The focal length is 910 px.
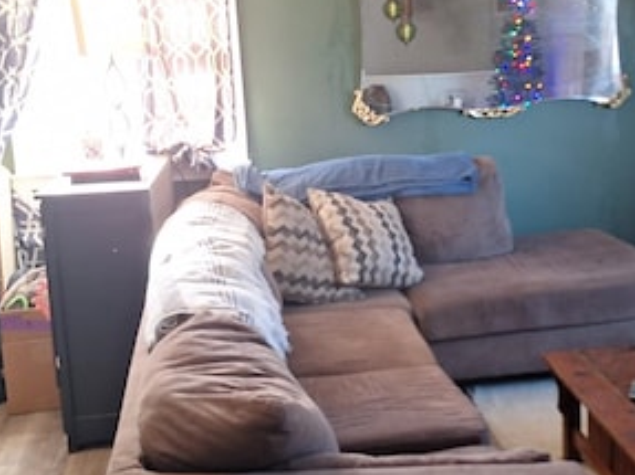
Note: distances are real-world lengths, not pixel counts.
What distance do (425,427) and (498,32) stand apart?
7.88 ft

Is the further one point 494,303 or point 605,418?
point 494,303

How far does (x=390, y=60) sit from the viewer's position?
13.9 ft

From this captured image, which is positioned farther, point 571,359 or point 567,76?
point 567,76

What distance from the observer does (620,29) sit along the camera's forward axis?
14.2 feet

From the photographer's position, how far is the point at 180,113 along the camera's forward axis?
13.5 feet

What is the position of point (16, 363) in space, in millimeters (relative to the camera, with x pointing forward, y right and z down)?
(3802, -1169, 489)

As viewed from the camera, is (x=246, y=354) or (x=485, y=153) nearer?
(x=246, y=354)

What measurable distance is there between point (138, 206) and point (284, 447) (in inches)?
69.7

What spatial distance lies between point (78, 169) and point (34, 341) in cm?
70

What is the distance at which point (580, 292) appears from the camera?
356 centimetres

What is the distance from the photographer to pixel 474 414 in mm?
2472

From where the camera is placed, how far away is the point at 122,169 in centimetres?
362

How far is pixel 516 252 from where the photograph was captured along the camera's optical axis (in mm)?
4032

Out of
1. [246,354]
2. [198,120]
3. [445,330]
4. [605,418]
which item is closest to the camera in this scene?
[246,354]

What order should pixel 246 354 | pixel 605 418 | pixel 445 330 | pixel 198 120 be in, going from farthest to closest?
1. pixel 198 120
2. pixel 445 330
3. pixel 605 418
4. pixel 246 354

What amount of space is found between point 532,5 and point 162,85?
1742 mm

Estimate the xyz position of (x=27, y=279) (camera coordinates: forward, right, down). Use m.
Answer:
(3.91, -1.17, 0.16)

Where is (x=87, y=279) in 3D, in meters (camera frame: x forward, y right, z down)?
(3.37, -0.80, 0.14)

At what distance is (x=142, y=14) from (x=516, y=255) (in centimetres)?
193

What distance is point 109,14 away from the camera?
406 cm

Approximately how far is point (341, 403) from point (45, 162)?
7.15 ft

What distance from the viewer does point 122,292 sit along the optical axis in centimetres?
339
